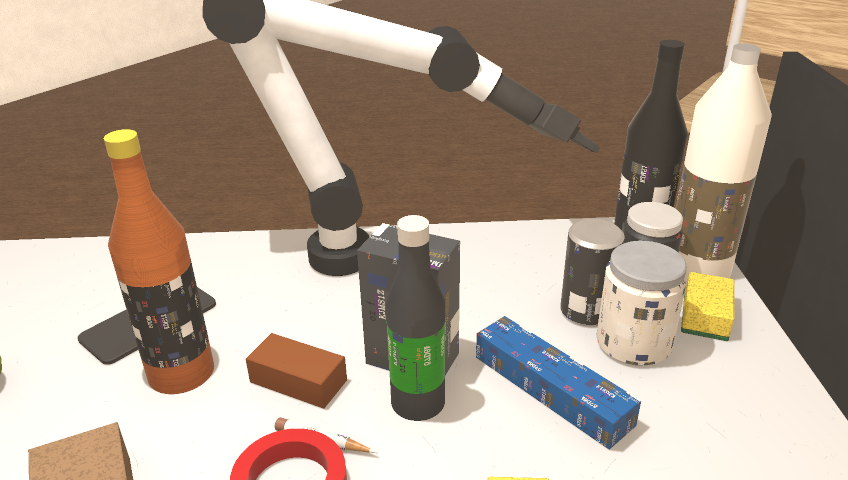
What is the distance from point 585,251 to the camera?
0.866 m

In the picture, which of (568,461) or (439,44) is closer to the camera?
(568,461)

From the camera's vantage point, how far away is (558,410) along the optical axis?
2.611ft

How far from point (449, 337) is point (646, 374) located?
0.232m

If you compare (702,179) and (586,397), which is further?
(702,179)

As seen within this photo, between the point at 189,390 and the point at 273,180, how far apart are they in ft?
5.945

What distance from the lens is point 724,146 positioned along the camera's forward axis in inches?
34.95

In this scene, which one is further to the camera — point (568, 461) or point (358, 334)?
point (358, 334)

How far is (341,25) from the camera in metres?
0.891

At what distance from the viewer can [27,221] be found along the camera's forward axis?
93.70 inches

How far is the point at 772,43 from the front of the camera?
2.008 m

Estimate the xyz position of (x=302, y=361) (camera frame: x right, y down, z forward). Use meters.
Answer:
(-0.135, 0.135, 0.822)

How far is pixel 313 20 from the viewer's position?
0.872 meters

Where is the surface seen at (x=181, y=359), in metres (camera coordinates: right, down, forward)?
(-0.267, 0.132, 0.814)

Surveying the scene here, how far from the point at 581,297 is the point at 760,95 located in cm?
31.8

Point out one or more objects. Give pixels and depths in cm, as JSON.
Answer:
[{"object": "jar", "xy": [641, 302], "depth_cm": 80.9}]

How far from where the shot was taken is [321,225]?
0.981 meters

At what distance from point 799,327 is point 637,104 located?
7.374 feet
